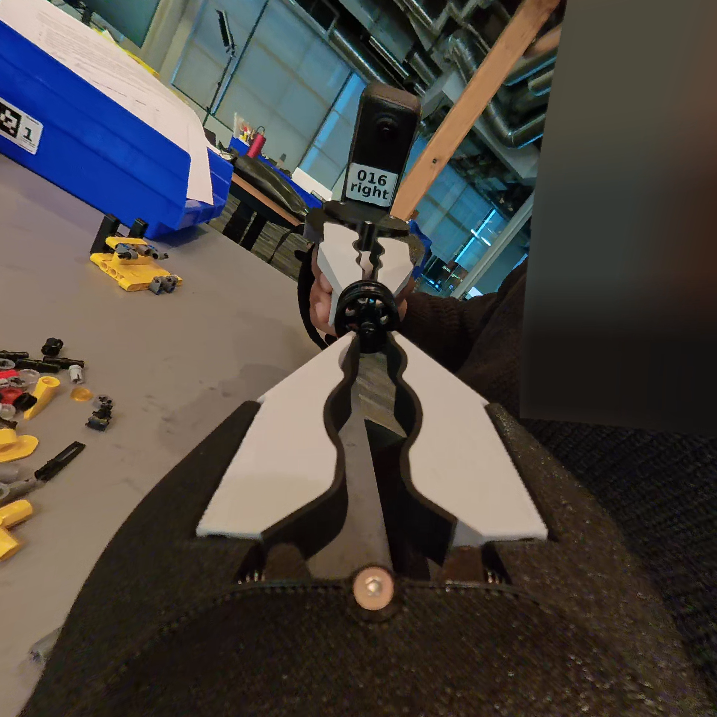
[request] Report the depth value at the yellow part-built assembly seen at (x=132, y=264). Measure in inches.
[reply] Approximately 12.3 in
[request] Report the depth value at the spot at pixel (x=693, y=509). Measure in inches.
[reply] Approximately 5.1 in
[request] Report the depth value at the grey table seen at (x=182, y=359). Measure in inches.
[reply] Approximately 10.2 in
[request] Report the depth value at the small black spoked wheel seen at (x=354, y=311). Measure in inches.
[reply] Approximately 6.4 in
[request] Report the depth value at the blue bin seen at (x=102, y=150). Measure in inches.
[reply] Approximately 13.9 in
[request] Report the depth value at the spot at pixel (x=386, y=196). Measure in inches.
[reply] Approximately 11.6 in
